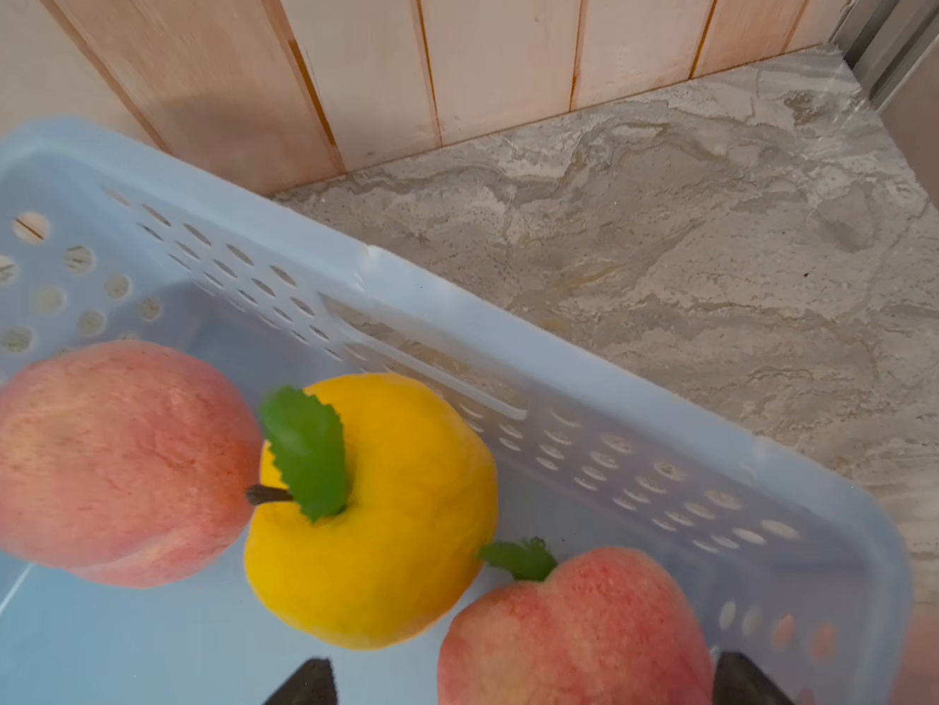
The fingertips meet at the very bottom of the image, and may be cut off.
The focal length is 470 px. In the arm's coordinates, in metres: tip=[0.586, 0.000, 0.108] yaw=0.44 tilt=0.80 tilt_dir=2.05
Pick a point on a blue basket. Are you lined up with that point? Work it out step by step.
Blue basket: at (640, 468)
Spot straight below the gripper: (526, 672)
Offset right in the image ≈ 0.032 m
Offset up in the image ≈ 0.048 m
Image right, in the arm's axes = (cos(yaw), sin(yaw)) = (cos(0.44), sin(0.44)) = (0.905, 0.426)
Image up, in the arm's axes = (-sin(yaw), cos(yaw)) = (-0.426, 0.905)
Move = offset right · image right + offset up · image up = 0.032 · (0.905, 0.426) + 0.048 · (-0.426, 0.905) = (0.009, 0.057) m
Target = tip + move = (0.586, 0.000) + (0.009, 0.057) = (0.595, 0.057) m
Length of the move = √(0.009² + 0.057²) = 0.058 m
Lined up (within 0.02 m)? 0.058 ≥ 0.02, so no
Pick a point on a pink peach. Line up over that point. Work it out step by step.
Pink peach: at (574, 696)
Spot straight below the gripper: (526, 672)
Offset right in the image ≈ 0.011 m
Offset up in the image ≈ -0.004 m
Image right, in the arm's axes = (cos(yaw), sin(yaw)) = (cos(0.44), sin(0.44)) = (0.905, 0.426)
Image up, in the arm's axes = (-sin(yaw), cos(yaw)) = (-0.426, 0.905)
Move = offset right · image right + offset up · image up = 0.011 · (0.905, 0.426) + (-0.004) · (-0.426, 0.905) = (0.012, 0.001) m
Target = tip + move = (0.586, 0.000) + (0.012, 0.001) = (0.598, 0.001) m
Length of the move = √(0.012² + 0.001²) = 0.012 m
Already lined up (within 0.02 m)? 0.012 < 0.02, so yes
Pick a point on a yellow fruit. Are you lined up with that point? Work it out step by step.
Yellow fruit: at (384, 526)
Spot straight below the gripper: (526, 672)
Offset right in the image ≈ -0.036 m
Offset up in the image ≈ 0.030 m
Image right, in the arm's axes = (cos(yaw), sin(yaw)) = (cos(0.44), sin(0.44)) = (0.905, 0.426)
Image up, in the arm's axes = (-sin(yaw), cos(yaw)) = (-0.426, 0.905)
Move = offset right · image right + offset up · image up = -0.036 · (0.905, 0.426) + 0.030 · (-0.426, 0.905) = (-0.045, 0.012) m
Target = tip + move = (0.586, 0.000) + (-0.045, 0.012) = (0.541, 0.012) m
Length of the move = √((-0.045)² + 0.012²) = 0.047 m
Lined up (within 0.02 m)? 0.047 ≥ 0.02, so no
